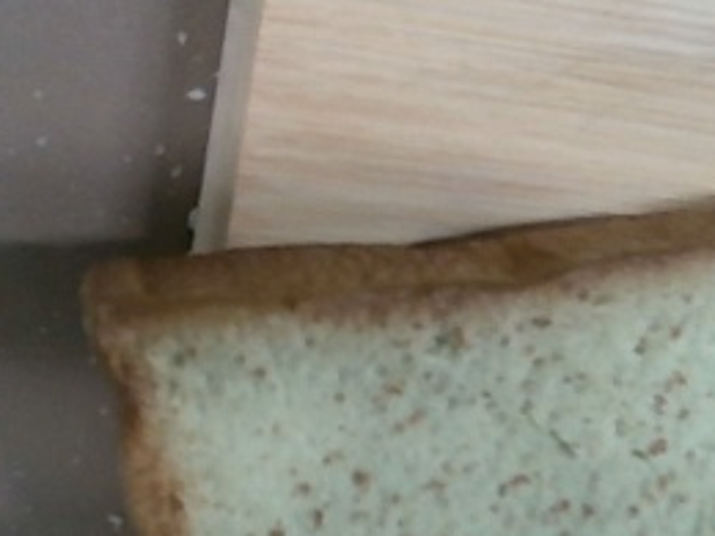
Quick one: depth of the spot at pixel (309, 350)? Measure in centimetres. 14.3 centimeters
distance from camera to the spot at pixel (92, 229)? Measure in centimetres. 15.9 centimeters
How far from the camera would you say the spot at pixel (48, 67) is? Measure in centimetres. 15.0 centimeters
Distance of the spot at pixel (290, 336) relative to the spot at pixel (221, 468)? Measure in centimetres. 2.1 centimeters
Length of the straight line joining the spot at pixel (309, 350) and the spot at pixel (405, 482)? Measure in centimetres. 2.5 centimeters
Can you tell how far the spot at pixel (221, 468) is from the camera? Measure in centimetres. 14.4 centimeters
At what distance from the camera does the spot at pixel (405, 482) appear? Measure in centimetres. 15.3 centimeters
